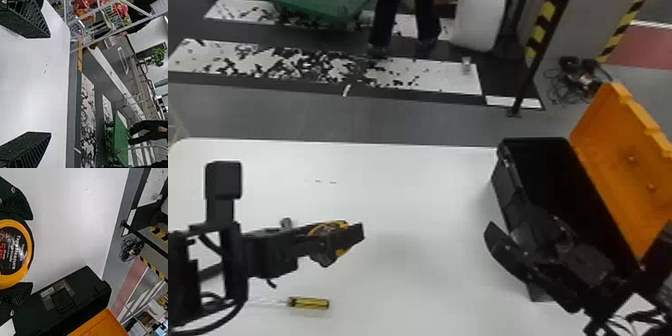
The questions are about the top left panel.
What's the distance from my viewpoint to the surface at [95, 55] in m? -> 3.69
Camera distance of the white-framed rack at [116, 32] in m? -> 1.29
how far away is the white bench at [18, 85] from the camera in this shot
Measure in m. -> 0.52
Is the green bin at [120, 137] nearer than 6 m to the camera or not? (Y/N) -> Y
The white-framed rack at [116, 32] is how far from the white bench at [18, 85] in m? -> 0.97
